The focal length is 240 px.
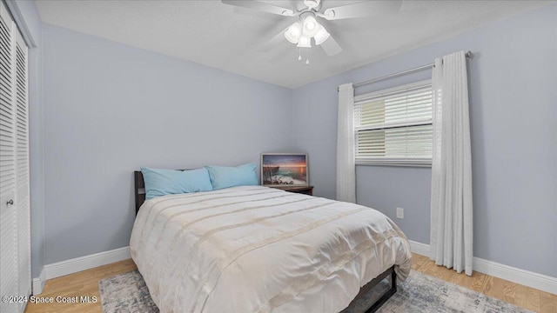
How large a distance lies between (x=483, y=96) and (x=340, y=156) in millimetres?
1605

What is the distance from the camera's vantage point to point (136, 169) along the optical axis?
8.50ft

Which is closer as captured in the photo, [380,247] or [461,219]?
[380,247]

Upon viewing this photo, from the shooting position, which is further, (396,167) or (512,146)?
(396,167)

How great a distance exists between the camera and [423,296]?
1.85 metres

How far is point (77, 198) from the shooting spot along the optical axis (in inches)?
89.7

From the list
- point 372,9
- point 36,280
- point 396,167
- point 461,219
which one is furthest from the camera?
point 396,167

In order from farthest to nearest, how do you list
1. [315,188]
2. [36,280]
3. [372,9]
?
[315,188]
[36,280]
[372,9]

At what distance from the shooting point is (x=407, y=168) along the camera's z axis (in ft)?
8.99

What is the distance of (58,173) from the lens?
2184 mm

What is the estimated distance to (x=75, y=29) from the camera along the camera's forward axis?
2.24 m

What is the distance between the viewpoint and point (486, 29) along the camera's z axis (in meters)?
2.18

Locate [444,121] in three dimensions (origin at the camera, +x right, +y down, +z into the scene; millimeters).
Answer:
(1662, -353, 2357)

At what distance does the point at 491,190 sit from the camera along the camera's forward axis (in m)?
2.18

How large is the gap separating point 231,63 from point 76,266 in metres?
2.73

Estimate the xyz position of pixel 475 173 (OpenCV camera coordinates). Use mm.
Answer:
(1895, 163, 2260)

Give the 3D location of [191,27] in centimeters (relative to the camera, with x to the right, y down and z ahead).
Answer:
(-80, -120, 219)

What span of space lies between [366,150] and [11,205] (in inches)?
131

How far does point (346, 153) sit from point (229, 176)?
1.59 meters

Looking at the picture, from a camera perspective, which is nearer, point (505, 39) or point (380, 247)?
point (380, 247)

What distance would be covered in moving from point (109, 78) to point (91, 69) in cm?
15

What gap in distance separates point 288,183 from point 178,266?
96.8 inches

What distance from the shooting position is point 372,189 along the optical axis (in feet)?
9.97
